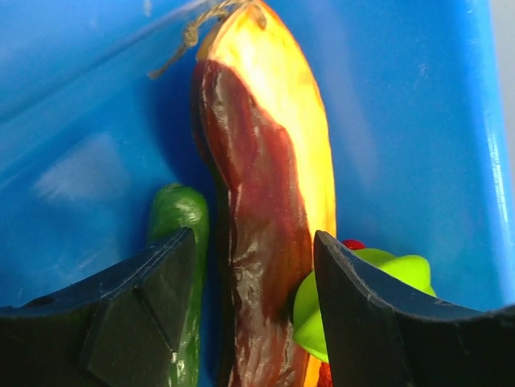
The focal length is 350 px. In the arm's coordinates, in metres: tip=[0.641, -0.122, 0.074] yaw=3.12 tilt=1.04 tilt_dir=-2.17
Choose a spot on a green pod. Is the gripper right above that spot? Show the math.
Green pod: at (179, 210)
Where the gripper would land: (248, 235)
Gap right in the image ~ -0.022 m
Gap up in the image ~ 0.012 m
Image right, in the arm's axes = (cos(yaw), sin(yaw)) = (cos(3.12), sin(3.12)) = (-1.000, 0.022)
Image up, in the arm's axes = (-sin(yaw), cos(yaw)) = (-0.022, -1.000)
Move = gap right * image right + gap up * image up = -0.022 * (-1.000, 0.022) + 0.012 * (-0.022, -1.000) = (0.022, -0.012) m
Target = tip + move = (0.641, -0.122) + (0.022, -0.012) = (0.663, -0.134) m
Length of the move = sqrt(0.022**2 + (-0.012)**2) = 0.025 m
Lined up (within 0.02 m)? 0.025 >= 0.02, so no
